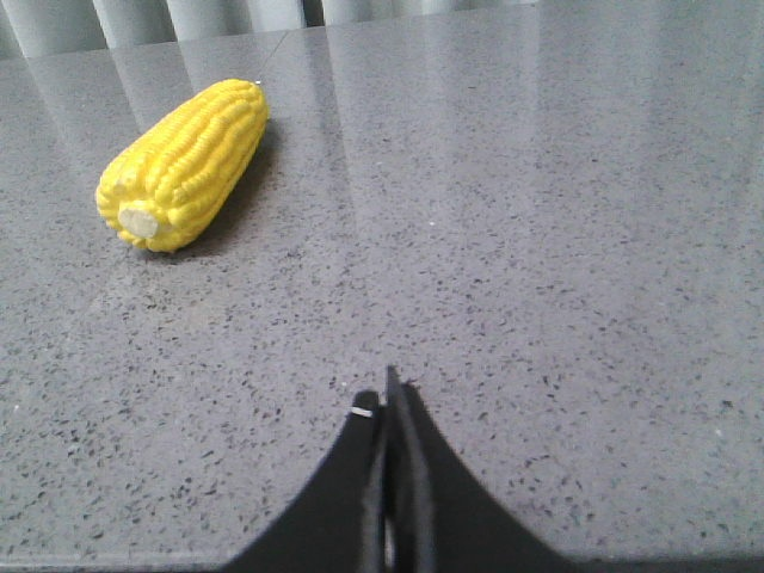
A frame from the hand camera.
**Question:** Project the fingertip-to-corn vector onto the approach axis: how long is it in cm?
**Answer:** Approx. 15.5 centimeters.

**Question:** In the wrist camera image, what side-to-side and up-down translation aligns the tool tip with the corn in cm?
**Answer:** Slide 9.8 centimeters left and 1.4 centimeters up.

